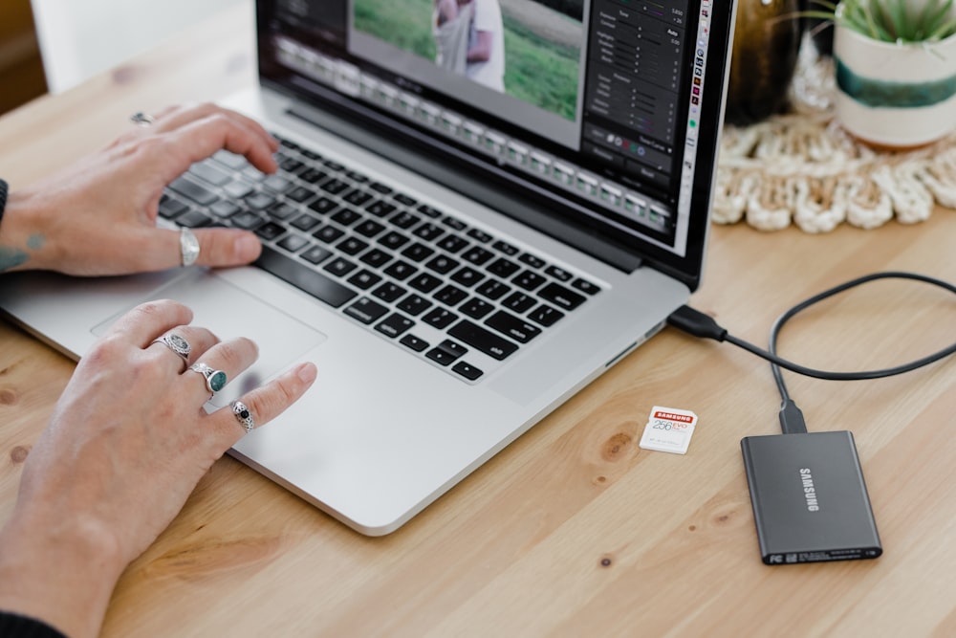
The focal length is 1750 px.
What's the depth of the laptop keyboard at (381, 258) in this frame? Answer: 0.993 m.
